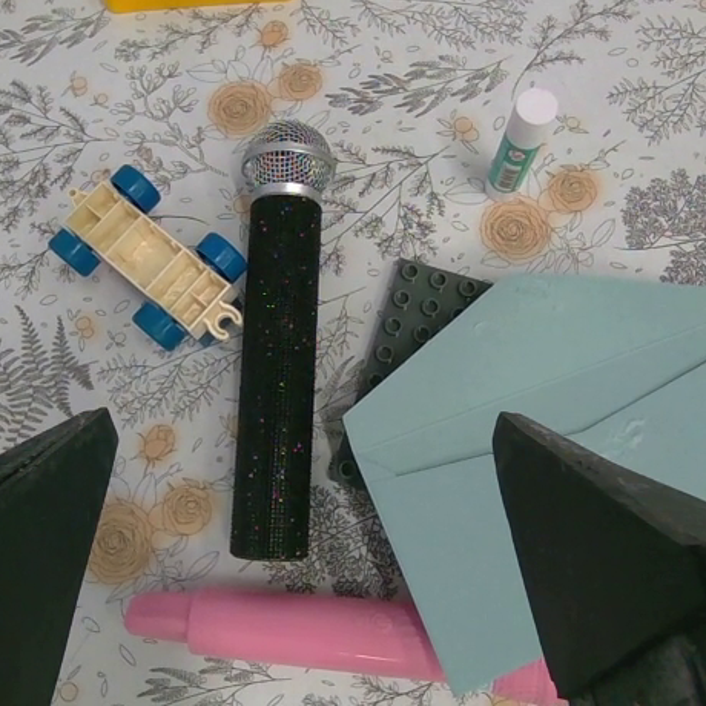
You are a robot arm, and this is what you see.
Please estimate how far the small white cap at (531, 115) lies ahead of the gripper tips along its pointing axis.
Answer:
About 19.4 cm
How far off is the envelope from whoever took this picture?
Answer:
About 33.6 cm
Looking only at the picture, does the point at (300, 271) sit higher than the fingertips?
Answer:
Yes
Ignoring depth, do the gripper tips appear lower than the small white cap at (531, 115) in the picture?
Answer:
Yes
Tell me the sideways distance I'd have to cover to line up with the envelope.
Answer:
15.8 cm right
